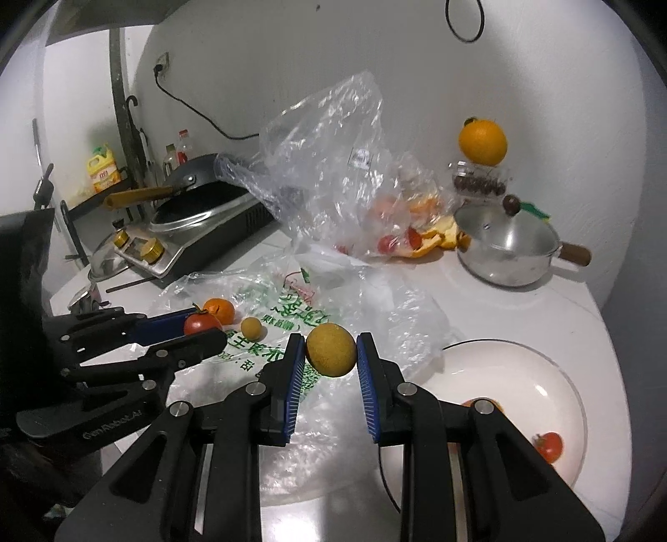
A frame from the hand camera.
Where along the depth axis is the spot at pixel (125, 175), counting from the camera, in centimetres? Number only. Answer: 83.2
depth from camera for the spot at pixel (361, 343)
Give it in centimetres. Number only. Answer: 11.2
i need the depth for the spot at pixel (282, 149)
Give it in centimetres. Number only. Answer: 32.8
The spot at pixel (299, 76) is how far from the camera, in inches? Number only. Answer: 20.3
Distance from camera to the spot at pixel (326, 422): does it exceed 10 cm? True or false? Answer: true
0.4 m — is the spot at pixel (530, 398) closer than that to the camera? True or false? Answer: true
